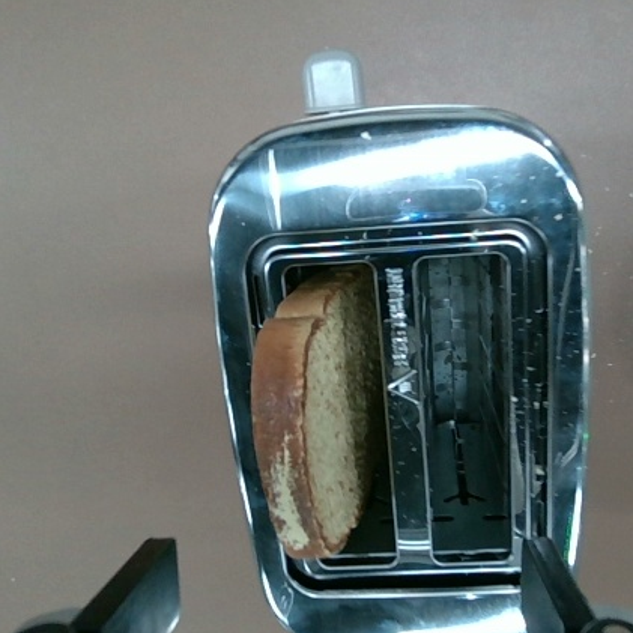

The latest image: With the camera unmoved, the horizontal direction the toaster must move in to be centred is left.
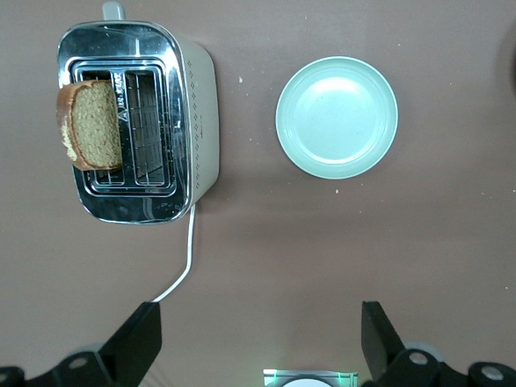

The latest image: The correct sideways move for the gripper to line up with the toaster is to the left.
